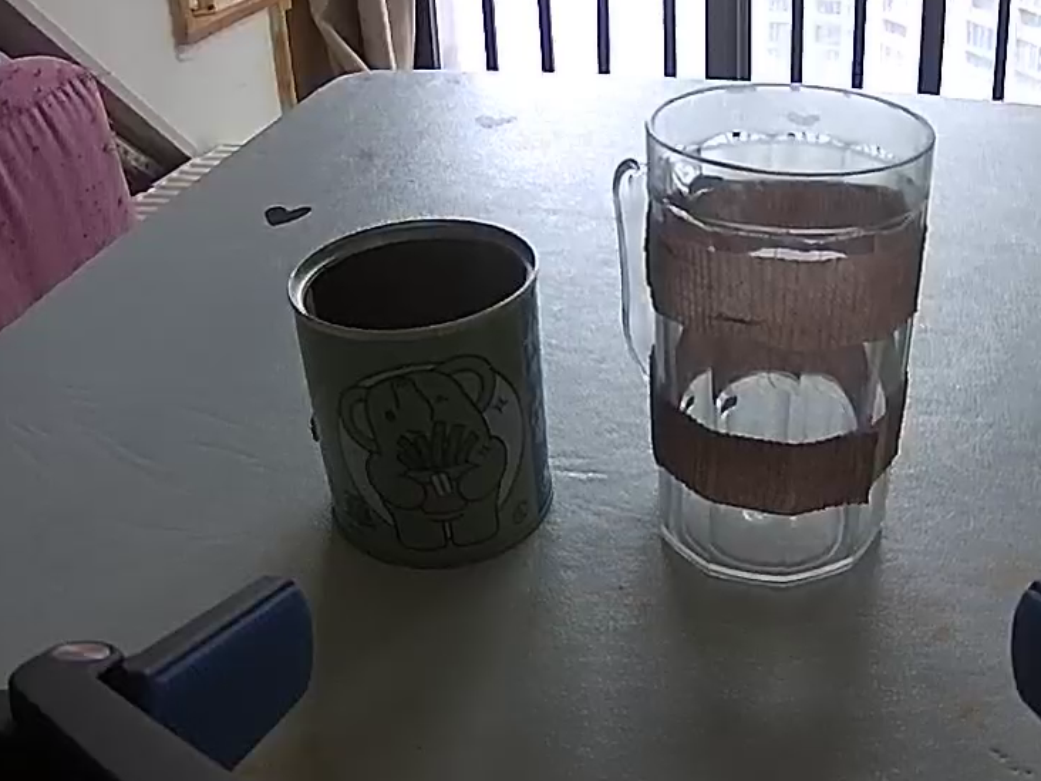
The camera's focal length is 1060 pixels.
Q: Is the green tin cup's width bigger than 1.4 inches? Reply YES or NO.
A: YES
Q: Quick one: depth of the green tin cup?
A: 11.2 inches
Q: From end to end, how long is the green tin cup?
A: 4.2 inches
